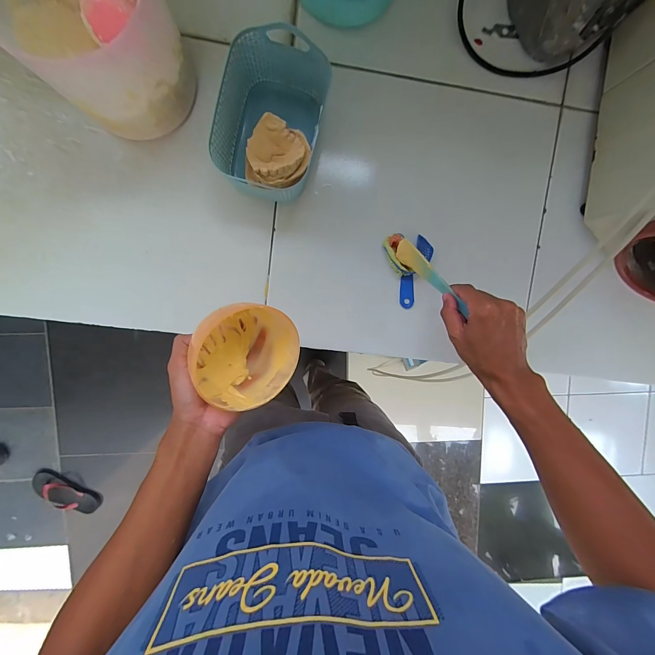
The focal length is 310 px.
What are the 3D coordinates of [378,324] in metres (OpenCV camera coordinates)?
(0.078, -0.004, 0.476)

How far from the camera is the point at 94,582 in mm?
281

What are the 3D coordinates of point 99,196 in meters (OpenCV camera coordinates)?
(-0.309, -0.179, 0.426)

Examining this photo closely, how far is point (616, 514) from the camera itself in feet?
0.945

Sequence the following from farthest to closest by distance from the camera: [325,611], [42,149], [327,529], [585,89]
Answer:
[585,89] → [42,149] → [327,529] → [325,611]

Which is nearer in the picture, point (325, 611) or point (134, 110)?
point (325, 611)

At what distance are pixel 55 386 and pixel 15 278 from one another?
1.097 m

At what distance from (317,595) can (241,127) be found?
0.508 meters

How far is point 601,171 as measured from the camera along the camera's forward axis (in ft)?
1.459

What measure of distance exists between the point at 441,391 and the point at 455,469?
36.0 centimetres

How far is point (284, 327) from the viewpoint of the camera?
366mm

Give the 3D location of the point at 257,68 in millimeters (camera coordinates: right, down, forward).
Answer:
(-90, -333, 402)

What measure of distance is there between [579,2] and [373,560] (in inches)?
25.64

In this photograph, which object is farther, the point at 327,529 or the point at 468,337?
the point at 468,337

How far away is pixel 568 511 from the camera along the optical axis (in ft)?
1.016

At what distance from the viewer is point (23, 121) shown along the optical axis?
1.346 feet

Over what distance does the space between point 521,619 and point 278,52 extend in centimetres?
58.1

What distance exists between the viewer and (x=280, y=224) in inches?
17.72

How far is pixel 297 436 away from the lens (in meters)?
0.398

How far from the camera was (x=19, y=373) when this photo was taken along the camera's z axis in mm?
1226

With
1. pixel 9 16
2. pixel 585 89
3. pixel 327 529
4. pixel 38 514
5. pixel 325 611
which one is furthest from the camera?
pixel 38 514

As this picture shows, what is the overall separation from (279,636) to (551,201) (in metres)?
0.595

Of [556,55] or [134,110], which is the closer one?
[134,110]
